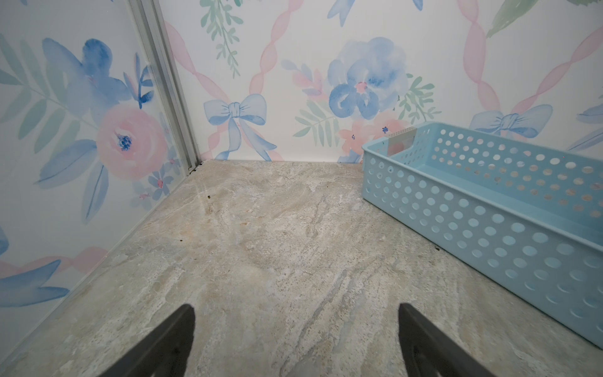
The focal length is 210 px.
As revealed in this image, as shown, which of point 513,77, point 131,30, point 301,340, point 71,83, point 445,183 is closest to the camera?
point 301,340

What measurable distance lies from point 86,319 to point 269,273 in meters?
0.187

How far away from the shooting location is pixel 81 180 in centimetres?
28.4

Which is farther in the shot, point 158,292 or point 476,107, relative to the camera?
point 476,107

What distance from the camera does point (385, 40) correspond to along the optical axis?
14.93 inches

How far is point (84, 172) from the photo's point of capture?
28.7 cm

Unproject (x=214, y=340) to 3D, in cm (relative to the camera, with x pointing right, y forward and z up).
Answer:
(-7.6, 19.3, -12.8)

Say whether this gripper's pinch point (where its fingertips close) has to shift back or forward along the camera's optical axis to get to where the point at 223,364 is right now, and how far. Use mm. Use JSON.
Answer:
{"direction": "forward", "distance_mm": 83}

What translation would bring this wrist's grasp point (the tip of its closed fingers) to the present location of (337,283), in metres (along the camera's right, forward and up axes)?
(0.044, 0.139, -0.045)

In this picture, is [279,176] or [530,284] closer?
[530,284]

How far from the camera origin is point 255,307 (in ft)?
0.711

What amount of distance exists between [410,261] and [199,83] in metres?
0.490

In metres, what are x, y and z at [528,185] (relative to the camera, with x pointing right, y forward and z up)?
(0.369, 0.337, 0.008)

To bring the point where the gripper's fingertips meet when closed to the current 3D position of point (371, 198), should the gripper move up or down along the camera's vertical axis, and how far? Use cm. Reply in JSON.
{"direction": "up", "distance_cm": 4.0}

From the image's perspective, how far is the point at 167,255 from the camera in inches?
10.90

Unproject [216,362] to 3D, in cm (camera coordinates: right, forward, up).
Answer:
(-6.9, 18.0, -13.6)

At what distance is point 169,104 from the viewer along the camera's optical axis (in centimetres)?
43.8

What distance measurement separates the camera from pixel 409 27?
14.47 inches

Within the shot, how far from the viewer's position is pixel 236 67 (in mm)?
423

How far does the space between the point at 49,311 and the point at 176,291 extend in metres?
0.131

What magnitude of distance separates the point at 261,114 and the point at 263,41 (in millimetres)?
127

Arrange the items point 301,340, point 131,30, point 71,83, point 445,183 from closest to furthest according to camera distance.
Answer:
point 301,340 < point 445,183 < point 71,83 < point 131,30

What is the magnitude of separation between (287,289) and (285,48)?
1.284ft

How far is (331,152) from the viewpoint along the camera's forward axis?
495mm

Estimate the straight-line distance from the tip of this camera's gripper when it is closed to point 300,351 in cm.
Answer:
11.9

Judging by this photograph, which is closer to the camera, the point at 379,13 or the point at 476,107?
the point at 379,13

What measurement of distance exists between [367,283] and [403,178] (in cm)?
13.2
